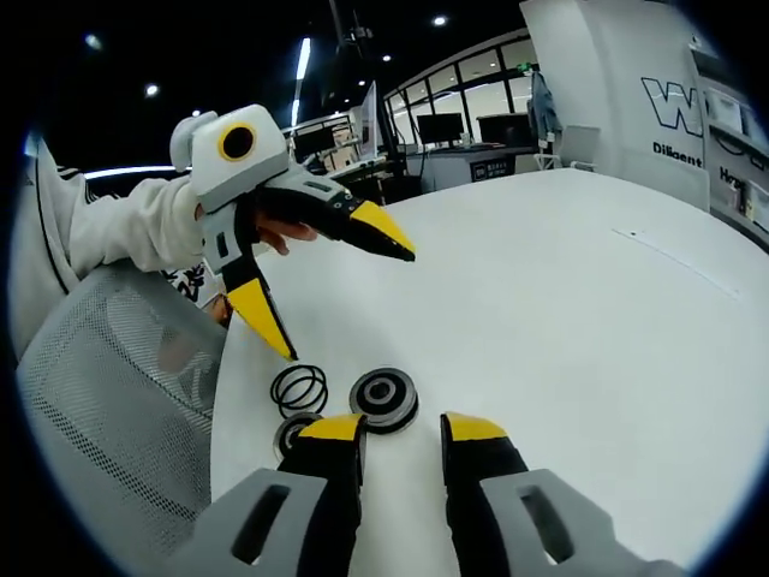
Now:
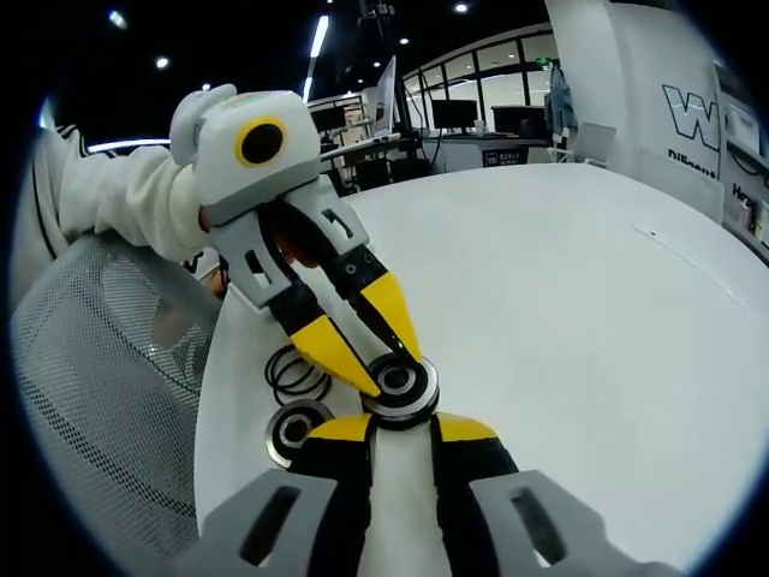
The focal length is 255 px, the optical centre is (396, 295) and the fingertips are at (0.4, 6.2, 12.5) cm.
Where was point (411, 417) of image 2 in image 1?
[395, 422]
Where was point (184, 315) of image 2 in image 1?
[189, 341]
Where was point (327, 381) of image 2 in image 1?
[325, 395]
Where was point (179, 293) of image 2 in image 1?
[183, 321]
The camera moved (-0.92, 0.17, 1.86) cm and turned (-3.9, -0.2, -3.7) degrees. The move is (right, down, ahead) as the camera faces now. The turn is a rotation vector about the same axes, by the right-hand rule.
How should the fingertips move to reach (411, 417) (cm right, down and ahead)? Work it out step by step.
Match in image 1: (395, 422)
Lens distortion: too large to triangulate
Estimated depth ≈ 11.0 cm
Right of the camera ≈ 0.7 cm
Down from the camera ≈ 5.8 cm
Offset = (right, down, depth) − fingertips = (0.7, 5.8, 11.0) − (0.4, 6.2, 12.5) = (0.3, -0.4, -1.5) cm
Would closing now pinch that exact spot? yes
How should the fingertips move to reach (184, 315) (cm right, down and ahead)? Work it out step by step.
Match in image 1: (189, 341)
Lens distortion: too large to triangulate
Estimated depth ≈ 20.5 cm
Right of the camera ≈ -23.2 cm
Down from the camera ≈ 2.2 cm
Offset = (right, down, depth) − fingertips = (-23.2, 2.2, 20.5) − (0.4, 6.2, 12.5) = (-23.6, -4.0, 8.0) cm
Would closing now pinch that exact spot? no
